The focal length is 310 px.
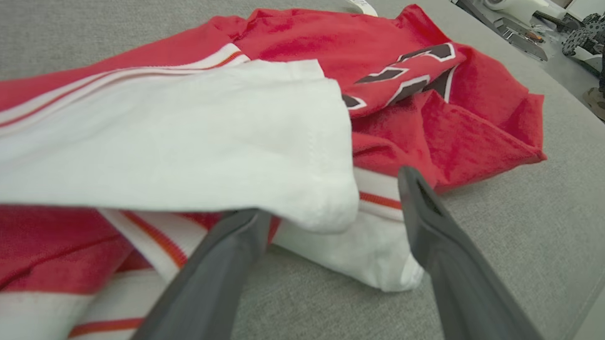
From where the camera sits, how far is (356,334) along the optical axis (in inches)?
5.31

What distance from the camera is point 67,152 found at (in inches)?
3.33

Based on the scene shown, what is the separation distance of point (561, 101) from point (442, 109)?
331mm

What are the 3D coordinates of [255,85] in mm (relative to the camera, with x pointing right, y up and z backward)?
(-18, 34, -122)

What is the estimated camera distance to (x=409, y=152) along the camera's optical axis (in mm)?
148

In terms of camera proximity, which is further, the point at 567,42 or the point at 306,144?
the point at 567,42

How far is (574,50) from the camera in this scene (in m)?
1.850

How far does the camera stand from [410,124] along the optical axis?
0.157 m

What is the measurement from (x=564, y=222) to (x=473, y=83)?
0.155 metres

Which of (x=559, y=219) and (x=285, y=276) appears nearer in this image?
(x=285, y=276)

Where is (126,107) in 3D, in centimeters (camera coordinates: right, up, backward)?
(-5.6, 2.0, -10.1)

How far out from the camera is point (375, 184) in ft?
0.414

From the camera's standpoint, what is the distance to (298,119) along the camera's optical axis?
0.359ft

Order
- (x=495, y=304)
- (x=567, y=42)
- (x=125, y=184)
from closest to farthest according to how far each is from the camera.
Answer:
1. (x=495, y=304)
2. (x=125, y=184)
3. (x=567, y=42)

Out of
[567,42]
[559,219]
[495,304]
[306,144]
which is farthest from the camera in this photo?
[567,42]

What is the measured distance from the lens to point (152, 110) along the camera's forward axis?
0.324 feet

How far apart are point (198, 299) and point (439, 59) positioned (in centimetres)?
17.3

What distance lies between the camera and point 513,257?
192mm

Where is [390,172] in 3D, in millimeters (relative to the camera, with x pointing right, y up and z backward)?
(37, -1, -125)

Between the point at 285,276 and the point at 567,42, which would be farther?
the point at 567,42

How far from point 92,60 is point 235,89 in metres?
0.111

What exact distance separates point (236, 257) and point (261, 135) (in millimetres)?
43

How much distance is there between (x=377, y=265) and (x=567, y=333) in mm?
166
